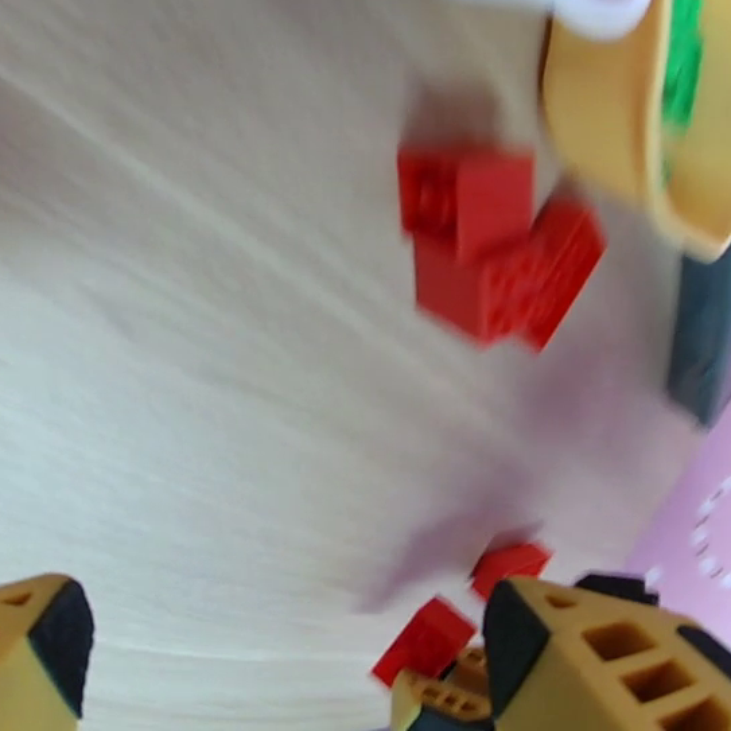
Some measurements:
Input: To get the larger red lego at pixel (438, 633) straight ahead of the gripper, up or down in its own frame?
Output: down
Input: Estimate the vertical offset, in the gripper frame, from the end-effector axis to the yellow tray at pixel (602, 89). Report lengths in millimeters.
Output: 87 up
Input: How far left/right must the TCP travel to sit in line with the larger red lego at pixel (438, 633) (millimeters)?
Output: 75 to the right
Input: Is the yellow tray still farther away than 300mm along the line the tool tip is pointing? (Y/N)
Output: N.
